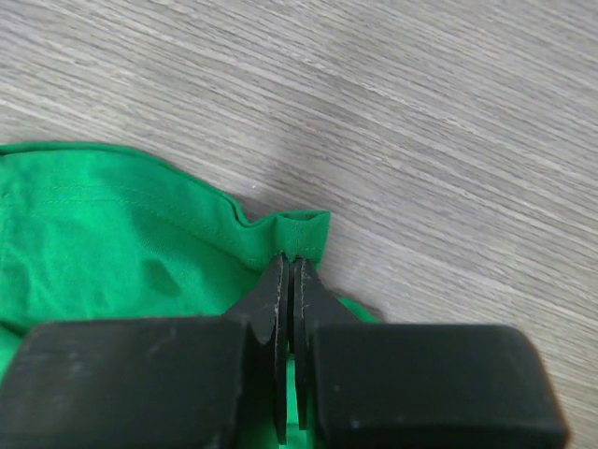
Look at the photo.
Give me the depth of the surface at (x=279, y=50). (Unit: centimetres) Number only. 15.1
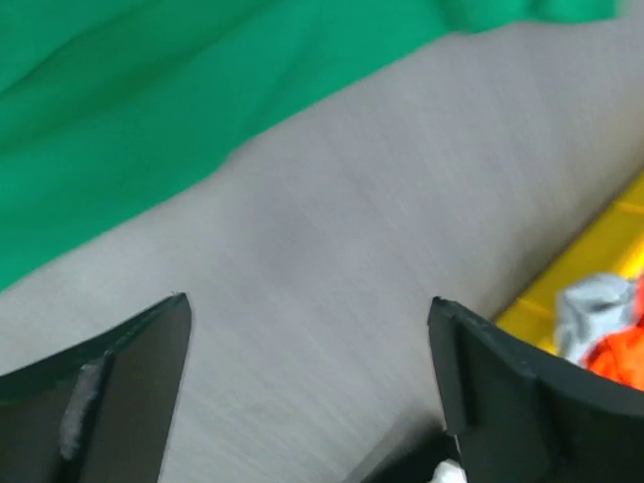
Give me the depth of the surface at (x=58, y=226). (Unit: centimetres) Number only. 20.7
